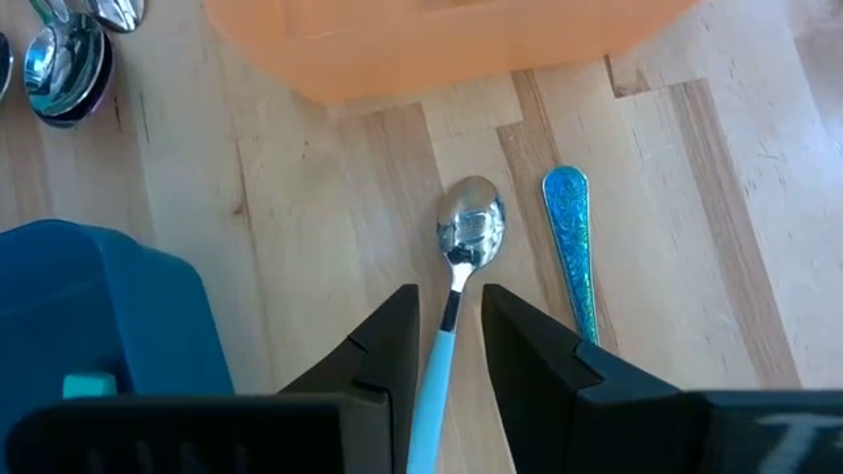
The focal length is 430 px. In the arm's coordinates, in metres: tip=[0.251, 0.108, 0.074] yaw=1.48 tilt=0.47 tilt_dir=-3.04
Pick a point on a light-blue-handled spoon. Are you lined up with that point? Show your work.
Light-blue-handled spoon: at (469, 231)
Where the gripper would land: (461, 294)
Gap right in the image ≈ 0.004 m
Gap up in the image ≈ 0.027 m
Image right, in the arm's axes = (cos(yaw), sin(yaw)) = (cos(1.48), sin(1.48)) = (0.091, 0.996)
Image up, in the arm's axes = (-sin(yaw), cos(yaw)) = (-0.996, 0.091)
Move = gap right * image right + gap up * image up = 0.004 * (0.091, 0.996) + 0.027 * (-0.996, 0.091) = (-0.027, 0.006) m
Goal = tip + move = (0.251, 0.108) + (-0.027, 0.006) = (0.224, 0.114) m
Length of the move = sqrt((-0.027)^2 + 0.006^2) = 0.028 m
Lined up (within 0.02 m)? 0.028 >= 0.02, so no
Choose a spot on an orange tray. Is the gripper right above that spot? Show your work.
Orange tray: at (435, 48)
Where the gripper would land: (461, 294)
Gap right in the image ≈ -0.009 m
Gap up in the image ≈ 0.091 m
Image right, in the arm's axes = (cos(yaw), sin(yaw)) = (cos(1.48), sin(1.48)) = (0.091, 0.996)
Image up, in the arm's axes = (-sin(yaw), cos(yaw)) = (-0.996, 0.091)
Move = gap right * image right + gap up * image up = -0.009 * (0.091, 0.996) + 0.091 * (-0.996, 0.091) = (-0.091, -0.001) m
Goal = tip + move = (0.251, 0.108) + (-0.091, -0.001) = (0.160, 0.107) m
Length of the move = sqrt((-0.091)^2 + (-0.001)^2) = 0.091 m
Lined up (within 0.02 m)? 0.091 >= 0.02, so no
